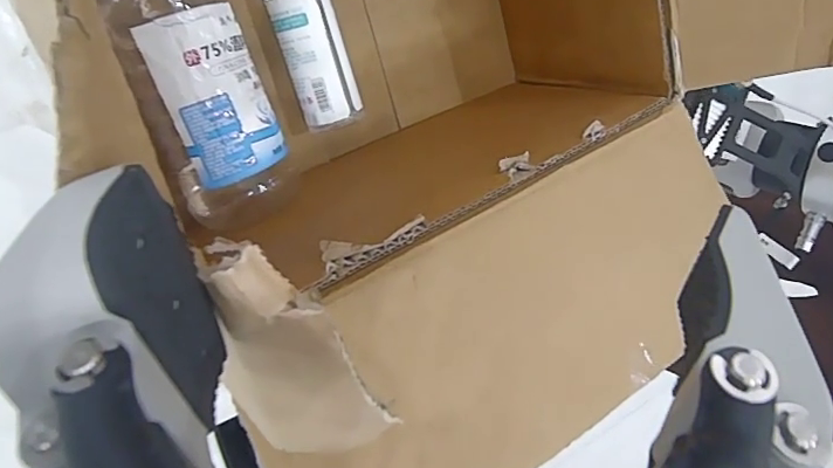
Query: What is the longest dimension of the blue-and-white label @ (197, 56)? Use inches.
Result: 3.5 in
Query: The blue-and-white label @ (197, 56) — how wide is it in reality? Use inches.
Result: 1.9 in
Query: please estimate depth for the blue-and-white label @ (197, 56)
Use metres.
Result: 0.278 m
